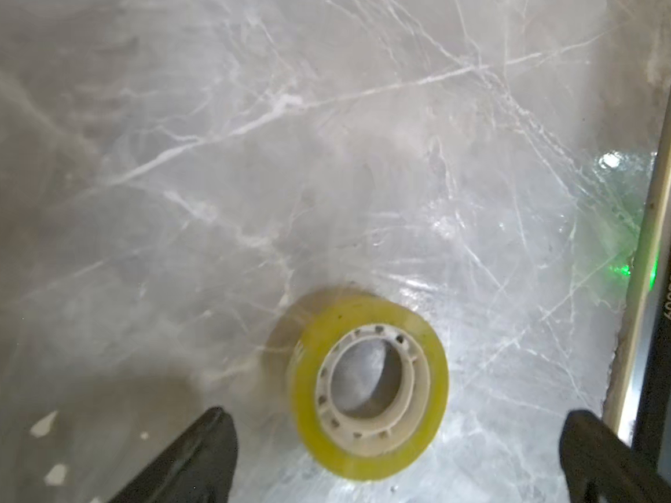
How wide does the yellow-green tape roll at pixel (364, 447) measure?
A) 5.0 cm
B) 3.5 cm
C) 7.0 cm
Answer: A
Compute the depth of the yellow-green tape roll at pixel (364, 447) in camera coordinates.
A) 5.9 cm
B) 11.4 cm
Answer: B
